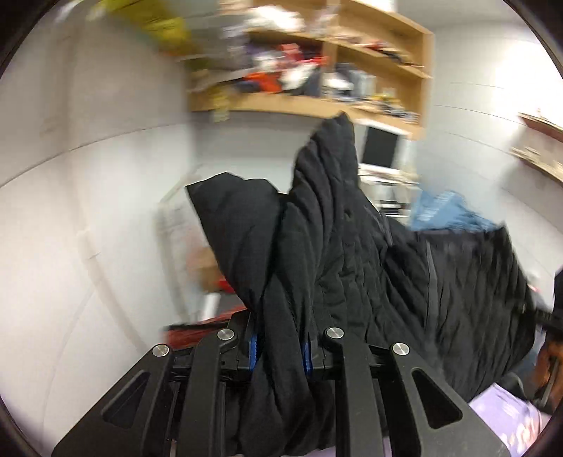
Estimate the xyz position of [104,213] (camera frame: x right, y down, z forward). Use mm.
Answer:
(-485, -63, 450)

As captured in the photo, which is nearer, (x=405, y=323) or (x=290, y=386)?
(x=290, y=386)

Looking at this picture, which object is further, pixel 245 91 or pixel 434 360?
pixel 245 91

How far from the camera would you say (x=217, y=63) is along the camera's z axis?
88.9 cm

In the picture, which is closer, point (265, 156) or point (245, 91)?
point (245, 91)

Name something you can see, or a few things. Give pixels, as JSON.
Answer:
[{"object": "black jacket", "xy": [338, 267]}]

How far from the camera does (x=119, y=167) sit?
0.508 m

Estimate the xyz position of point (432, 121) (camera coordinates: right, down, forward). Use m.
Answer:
(1.754, -1.322, 1.789)

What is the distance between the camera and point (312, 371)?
6.4cm

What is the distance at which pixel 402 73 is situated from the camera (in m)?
1.035

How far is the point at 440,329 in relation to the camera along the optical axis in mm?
173

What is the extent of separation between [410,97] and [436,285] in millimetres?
1661

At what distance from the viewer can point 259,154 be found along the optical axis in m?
1.443

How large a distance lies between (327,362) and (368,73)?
167.7 cm

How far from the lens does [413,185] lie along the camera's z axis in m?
1.143

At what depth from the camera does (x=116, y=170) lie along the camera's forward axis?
1.625 feet

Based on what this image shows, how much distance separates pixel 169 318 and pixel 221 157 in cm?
109.0

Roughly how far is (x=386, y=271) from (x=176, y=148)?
3.687 ft
